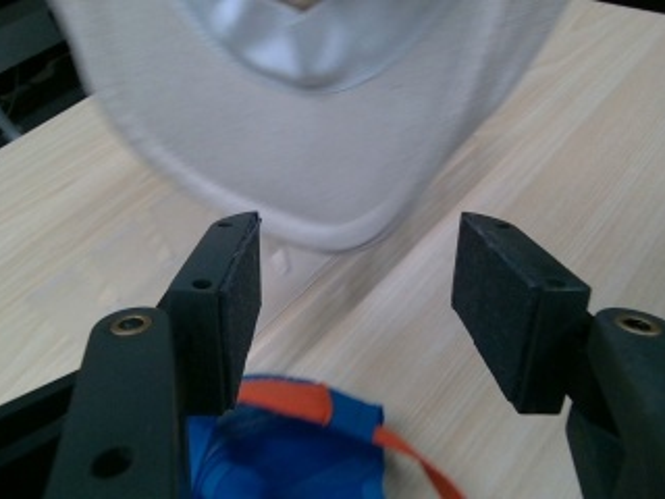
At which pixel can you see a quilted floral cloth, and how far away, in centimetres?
I don't see a quilted floral cloth.
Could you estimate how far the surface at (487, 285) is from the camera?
9.5 cm
